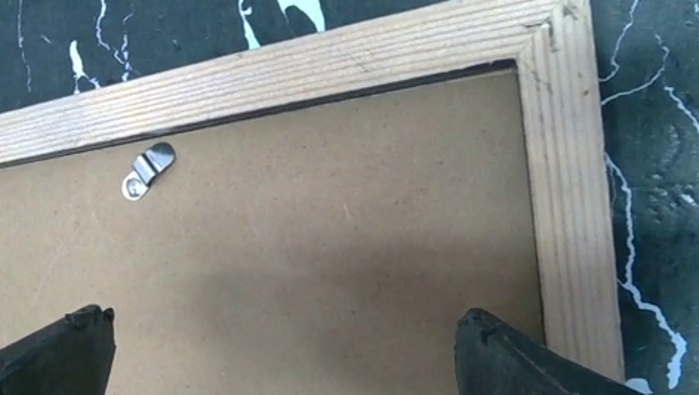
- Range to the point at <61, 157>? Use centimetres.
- I'd estimate 20.4 cm.
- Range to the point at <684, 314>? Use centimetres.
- I'd estimate 14.6 cm.
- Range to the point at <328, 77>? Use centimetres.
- I'd estimate 16.6 cm.
